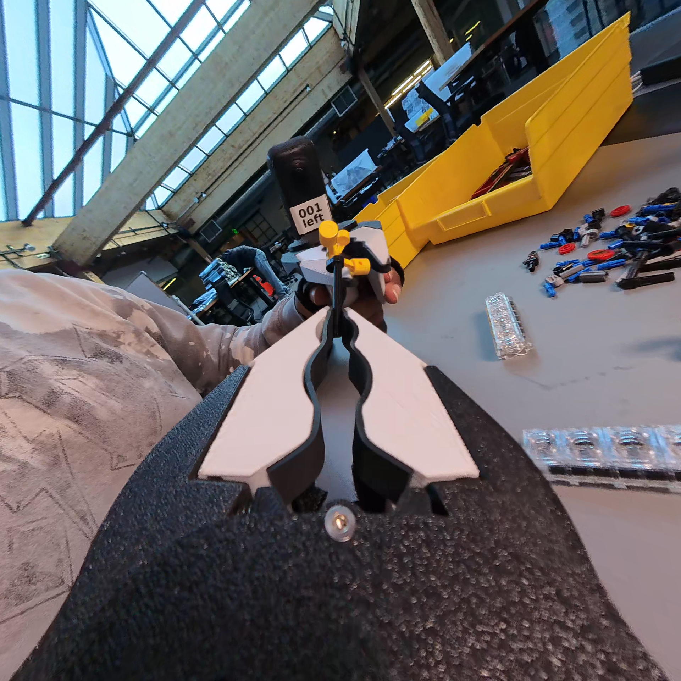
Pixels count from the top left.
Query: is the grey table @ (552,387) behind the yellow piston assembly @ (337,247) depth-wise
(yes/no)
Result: yes
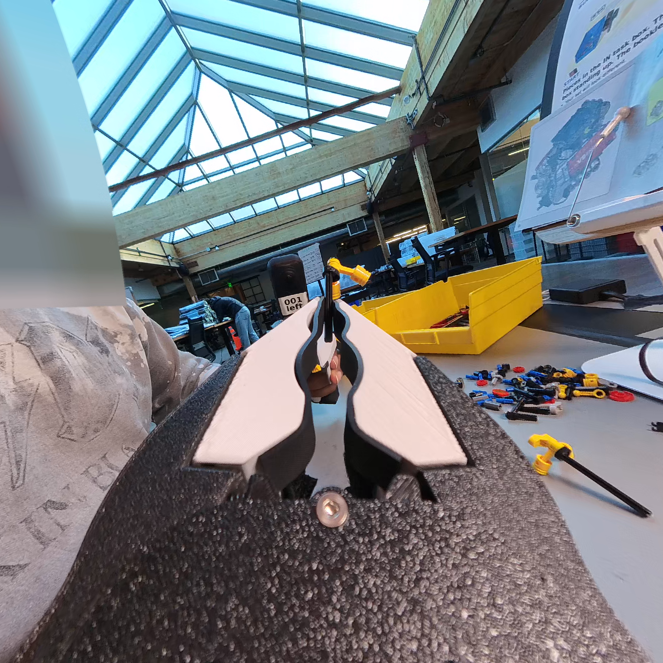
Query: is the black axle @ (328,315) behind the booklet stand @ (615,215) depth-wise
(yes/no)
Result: no
